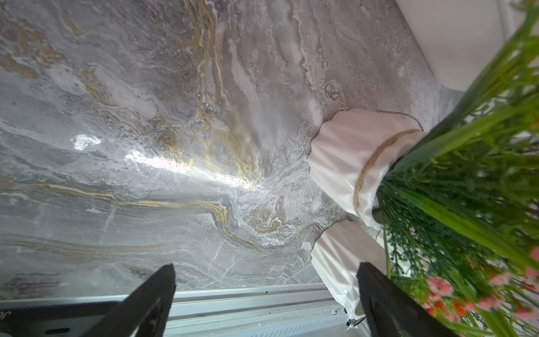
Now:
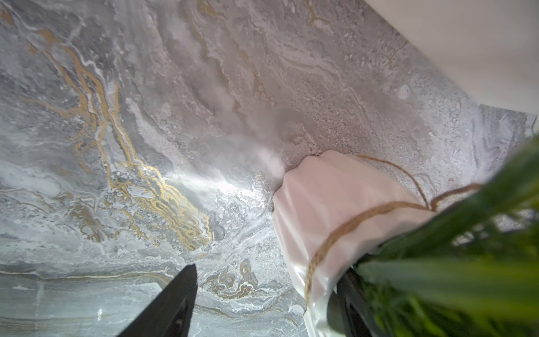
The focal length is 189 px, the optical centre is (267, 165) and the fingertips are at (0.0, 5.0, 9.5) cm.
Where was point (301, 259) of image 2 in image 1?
[354, 169]
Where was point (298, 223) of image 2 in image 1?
[349, 148]
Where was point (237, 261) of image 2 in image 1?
[274, 198]
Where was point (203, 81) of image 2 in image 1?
[285, 36]
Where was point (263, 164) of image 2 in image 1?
[309, 113]
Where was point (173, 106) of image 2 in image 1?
[260, 53]
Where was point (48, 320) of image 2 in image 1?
[110, 247]
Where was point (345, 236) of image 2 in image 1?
[390, 146]
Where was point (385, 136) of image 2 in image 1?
[386, 103]
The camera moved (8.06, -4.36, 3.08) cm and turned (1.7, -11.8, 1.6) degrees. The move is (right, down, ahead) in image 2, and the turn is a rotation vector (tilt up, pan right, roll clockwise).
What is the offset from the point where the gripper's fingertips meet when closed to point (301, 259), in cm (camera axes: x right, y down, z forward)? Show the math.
Match in image 1: (354, 169)
Lens distortion: small
Corrected for the turn = (354, 169) rotated by (-1.7, 11.8, -1.6) degrees = (407, 172)
Disparity in x = 407 − 301 = 106 px
Pixels from centre = 407 − 267 = 140 px
Depth = (focal length × move right − pixels from centre × move ahead) / disparity = (189 × 8.06 − 140 × 3.08) / 106 = (1523.34 − 431.2) / 106 = 1092.14 / 106 = 10.3 cm
Right of the camera ≈ 1.9 cm
Down from the camera ≈ 4.8 cm
From the fingertips = (right, down, depth) − fingertips = (1.9, 4.8, 10.3) − (0.0, 5.0, 9.5) = (1.9, -0.2, 0.8) cm
Between the fingers? maybe
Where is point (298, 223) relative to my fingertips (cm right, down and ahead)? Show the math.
Match in image 1: (349, 148)
Lens distortion: small
Corrected for the turn = (349, 148) rotated by (-1.7, 11.8, -1.6) degrees = (400, 149)
Disparity in x = 400 − 298 = 102 px
Pixels from centre = 400 − 267 = 133 px
Depth = (focal length × move right − pixels from centre × move ahead) / disparity = (189 × 8.06 − 133 × 3.08) / 102 = (1523.34 − 409.64) / 102 = 1113.7 / 102 = 10.9 cm
Right of the camera ≈ 1.8 cm
Down from the camera ≈ 3.1 cm
From the fingertips = (right, down, depth) − fingertips = (1.8, 3.1, 10.9) − (0.0, 5.0, 9.5) = (1.8, -1.9, 1.4) cm
Between the fingers? no
